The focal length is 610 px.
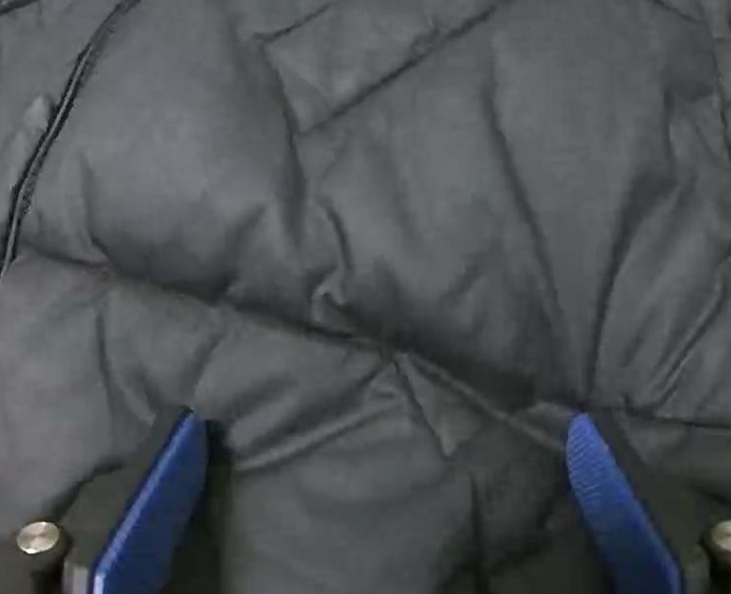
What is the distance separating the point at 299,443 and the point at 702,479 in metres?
0.070

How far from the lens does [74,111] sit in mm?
141

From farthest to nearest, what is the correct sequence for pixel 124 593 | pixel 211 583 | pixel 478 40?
pixel 478 40
pixel 211 583
pixel 124 593

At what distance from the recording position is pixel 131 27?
0.151 m

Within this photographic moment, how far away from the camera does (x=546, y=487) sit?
0.317 feet

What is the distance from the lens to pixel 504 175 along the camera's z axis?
0.111 meters

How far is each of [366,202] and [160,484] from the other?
0.063m

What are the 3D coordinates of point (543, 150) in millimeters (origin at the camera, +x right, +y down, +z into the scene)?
(35, -28, 112)

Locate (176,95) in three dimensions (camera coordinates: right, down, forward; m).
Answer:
(-0.045, -0.047, 0.133)

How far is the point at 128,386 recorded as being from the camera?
109 millimetres

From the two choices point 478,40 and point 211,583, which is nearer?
point 211,583

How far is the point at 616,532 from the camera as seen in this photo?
80 mm

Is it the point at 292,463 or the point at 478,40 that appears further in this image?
the point at 478,40

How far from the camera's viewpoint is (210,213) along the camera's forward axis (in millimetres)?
120

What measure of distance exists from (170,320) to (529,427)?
6.9 centimetres

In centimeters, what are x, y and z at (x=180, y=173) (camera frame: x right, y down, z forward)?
(-4.0, -2.6, 12.5)

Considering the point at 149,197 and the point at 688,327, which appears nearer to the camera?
the point at 688,327

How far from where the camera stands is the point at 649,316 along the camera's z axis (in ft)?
0.335

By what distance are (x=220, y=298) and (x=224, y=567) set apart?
50 millimetres

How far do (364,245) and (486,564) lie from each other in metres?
0.061

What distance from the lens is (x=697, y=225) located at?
0.340ft

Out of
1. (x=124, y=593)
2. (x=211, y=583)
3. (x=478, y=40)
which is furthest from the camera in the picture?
(x=478, y=40)
